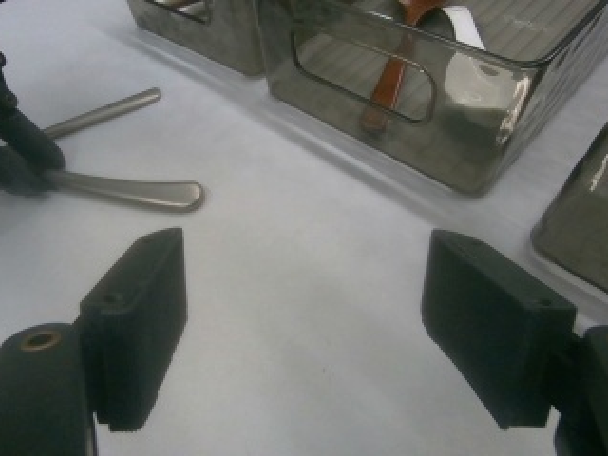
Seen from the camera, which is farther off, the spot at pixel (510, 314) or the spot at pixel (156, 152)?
the spot at pixel (156, 152)
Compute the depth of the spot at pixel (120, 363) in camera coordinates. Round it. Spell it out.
six centimetres
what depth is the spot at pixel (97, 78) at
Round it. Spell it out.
thirty centimetres
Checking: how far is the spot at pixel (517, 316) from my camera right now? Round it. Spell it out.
seven centimetres
